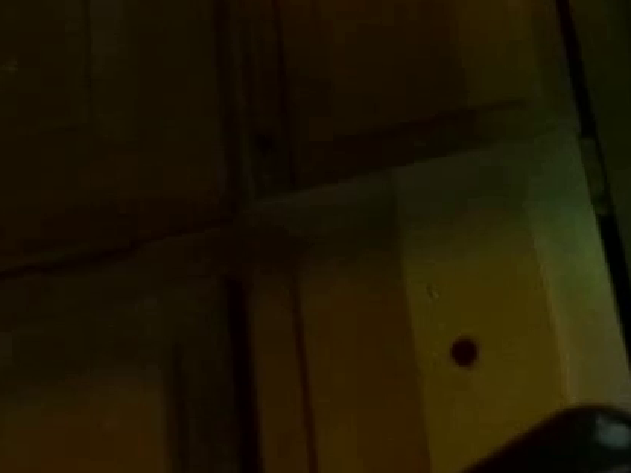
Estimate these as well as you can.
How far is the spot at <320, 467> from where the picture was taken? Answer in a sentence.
The spot at <320, 467> has a depth from the camera of 0.456 m.
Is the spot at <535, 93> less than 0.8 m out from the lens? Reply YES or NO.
YES
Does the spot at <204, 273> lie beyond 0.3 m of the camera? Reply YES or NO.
YES
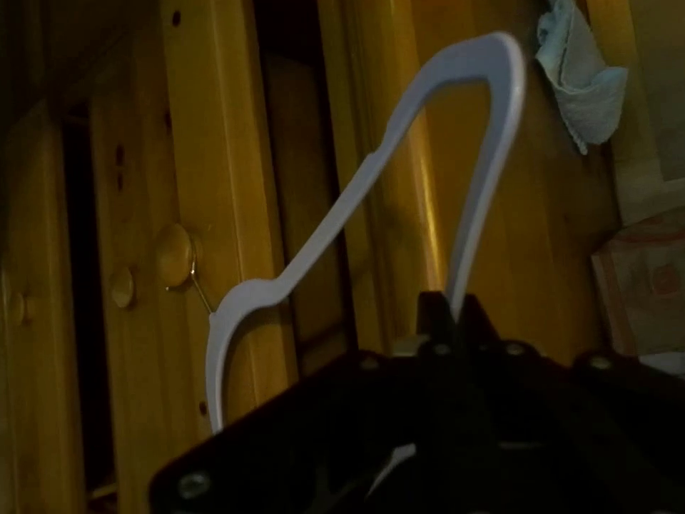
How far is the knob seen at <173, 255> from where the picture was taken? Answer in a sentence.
The knob seen at <173, 255> has a depth from the camera of 0.366 m.
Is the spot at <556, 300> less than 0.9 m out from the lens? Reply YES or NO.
YES
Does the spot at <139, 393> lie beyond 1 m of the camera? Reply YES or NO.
NO
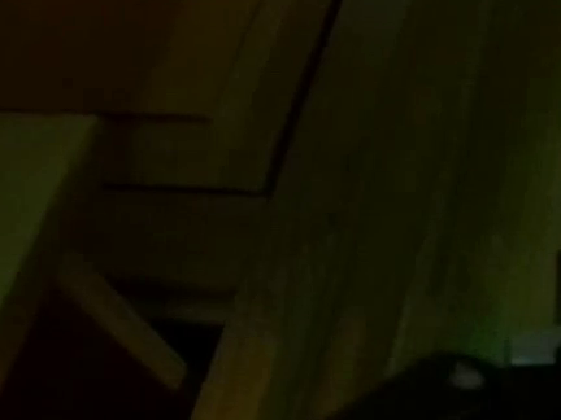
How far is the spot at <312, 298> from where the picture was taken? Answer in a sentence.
The spot at <312, 298> has a depth from the camera of 0.268 m.
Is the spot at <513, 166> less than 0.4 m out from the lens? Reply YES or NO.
YES
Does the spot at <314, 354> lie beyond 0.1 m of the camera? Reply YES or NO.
YES
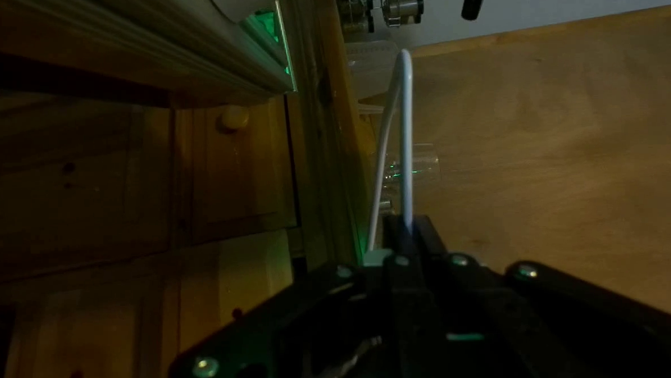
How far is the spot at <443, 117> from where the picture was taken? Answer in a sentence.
The spot at <443, 117> has a depth from the camera of 1.033 m.
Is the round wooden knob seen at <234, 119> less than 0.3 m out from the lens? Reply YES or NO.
NO
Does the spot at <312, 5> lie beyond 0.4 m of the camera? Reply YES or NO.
YES
